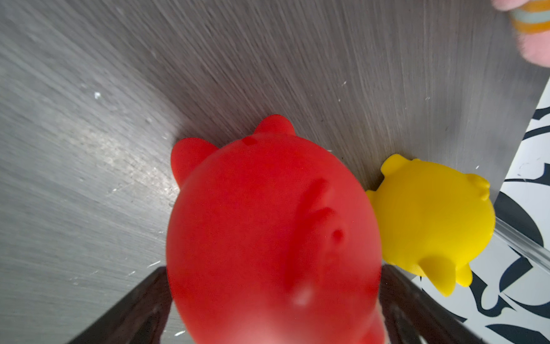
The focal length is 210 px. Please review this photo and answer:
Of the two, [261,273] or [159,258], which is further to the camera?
[159,258]

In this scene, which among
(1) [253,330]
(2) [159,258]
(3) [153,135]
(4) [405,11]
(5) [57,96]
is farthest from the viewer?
(2) [159,258]

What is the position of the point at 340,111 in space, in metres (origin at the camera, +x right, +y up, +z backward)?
(0.054, 0.047, -0.172)

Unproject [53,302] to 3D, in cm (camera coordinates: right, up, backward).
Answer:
(-16.6, -9.1, -15.9)

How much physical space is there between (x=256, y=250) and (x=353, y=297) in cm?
4.0

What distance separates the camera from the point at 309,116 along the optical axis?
0.528 ft

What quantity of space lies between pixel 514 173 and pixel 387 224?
52.5cm

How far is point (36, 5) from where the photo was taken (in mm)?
76

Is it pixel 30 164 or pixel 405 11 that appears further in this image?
pixel 405 11

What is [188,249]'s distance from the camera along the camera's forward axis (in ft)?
0.254

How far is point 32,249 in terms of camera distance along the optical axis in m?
0.130

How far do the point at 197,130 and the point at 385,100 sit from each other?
16.1 centimetres

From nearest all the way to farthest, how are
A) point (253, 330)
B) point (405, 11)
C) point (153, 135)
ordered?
point (253, 330)
point (153, 135)
point (405, 11)

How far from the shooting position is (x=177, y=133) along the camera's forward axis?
127 millimetres

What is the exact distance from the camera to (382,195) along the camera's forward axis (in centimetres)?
23.4

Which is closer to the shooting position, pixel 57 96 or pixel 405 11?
pixel 57 96

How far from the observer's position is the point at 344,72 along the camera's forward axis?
15.2 cm

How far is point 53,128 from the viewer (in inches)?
3.95

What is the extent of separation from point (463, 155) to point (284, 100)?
32.3cm

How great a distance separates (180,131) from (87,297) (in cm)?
15.5

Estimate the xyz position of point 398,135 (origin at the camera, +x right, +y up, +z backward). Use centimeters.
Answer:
(13.0, 3.7, -22.2)

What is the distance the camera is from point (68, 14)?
0.081 m

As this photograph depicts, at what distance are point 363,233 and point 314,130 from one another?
0.101m
